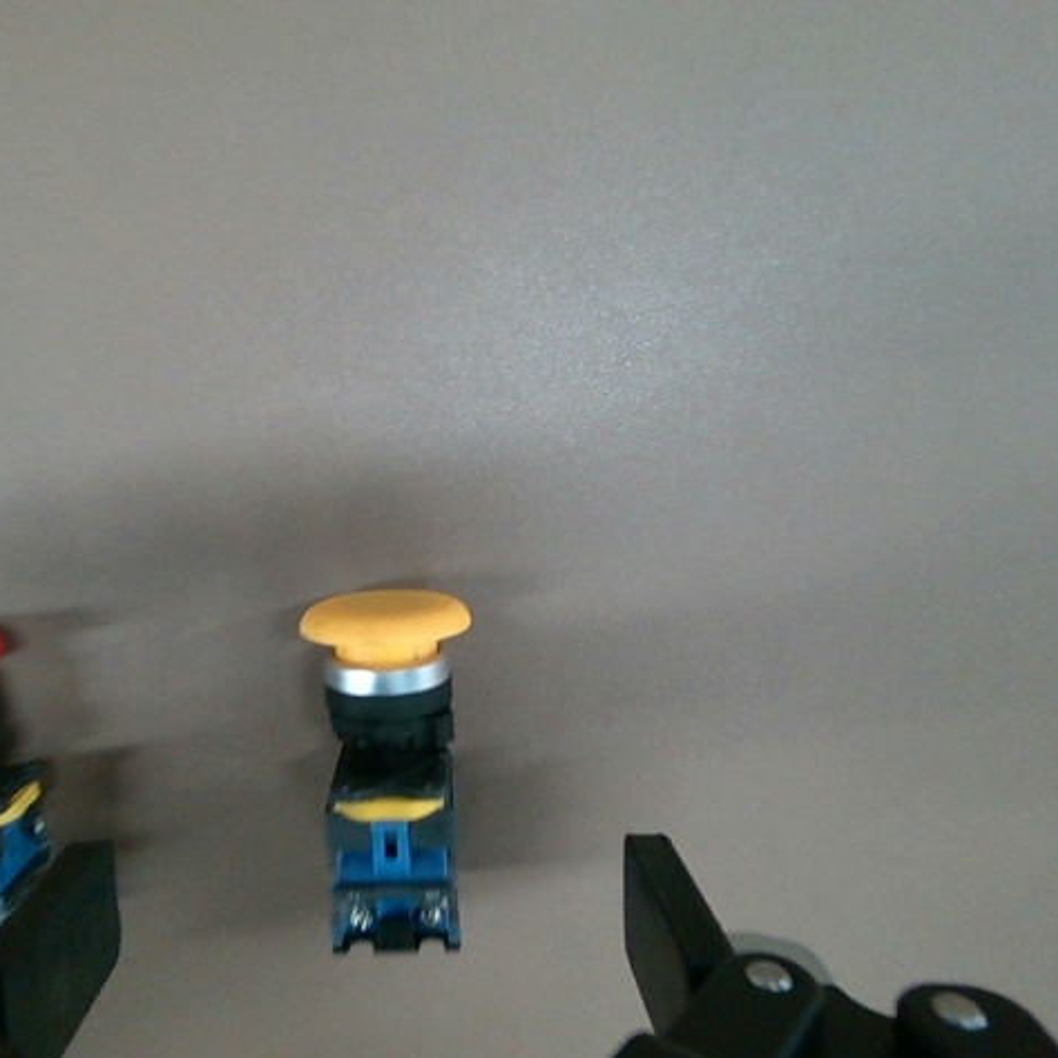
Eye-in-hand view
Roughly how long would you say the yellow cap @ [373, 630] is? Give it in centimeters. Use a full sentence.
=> From one end to the other, the yellow cap @ [373, 630] is roughly 3.8 centimetres.
